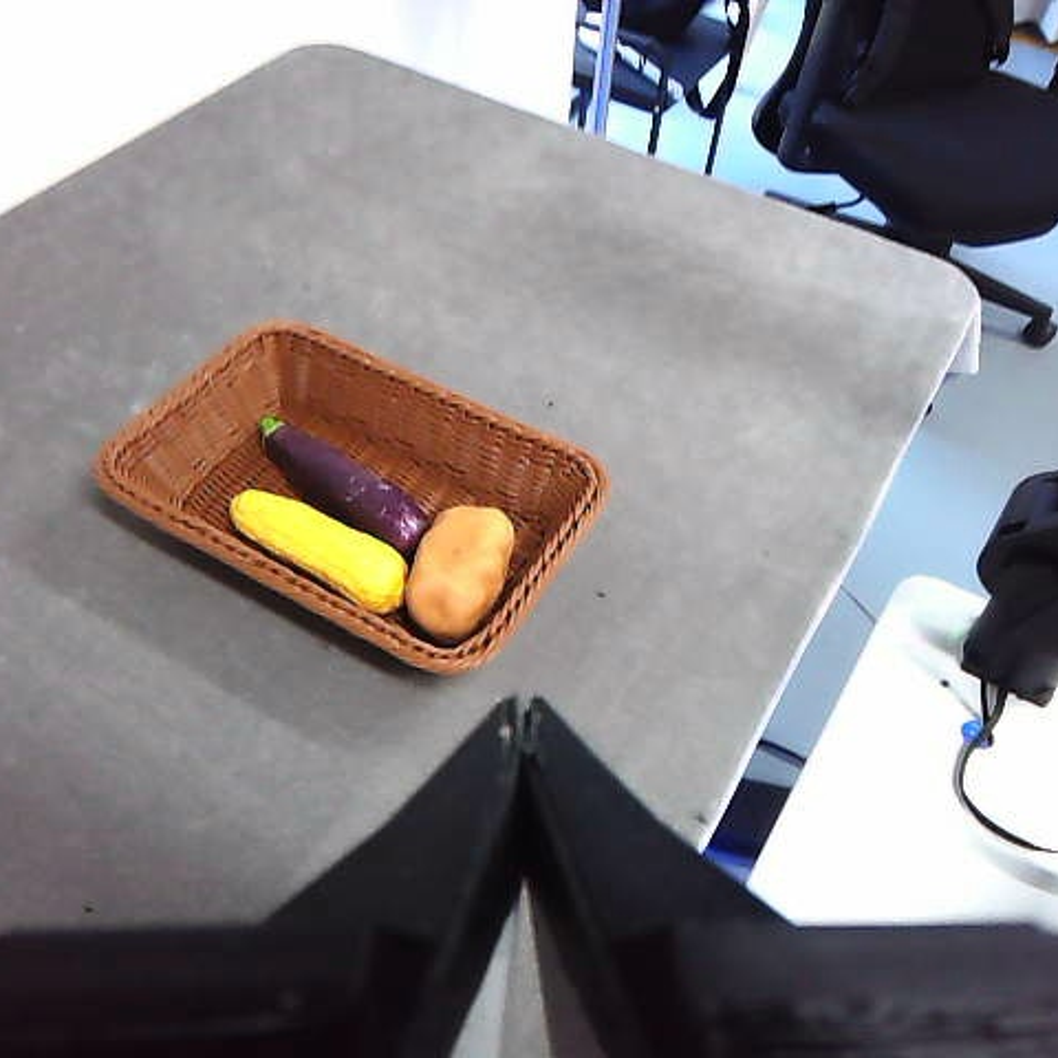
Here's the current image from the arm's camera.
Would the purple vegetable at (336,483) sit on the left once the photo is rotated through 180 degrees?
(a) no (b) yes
(a)
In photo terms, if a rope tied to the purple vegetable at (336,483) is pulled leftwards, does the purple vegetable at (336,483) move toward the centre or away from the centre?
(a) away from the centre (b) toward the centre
(a)
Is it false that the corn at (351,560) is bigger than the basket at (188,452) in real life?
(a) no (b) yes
(b)
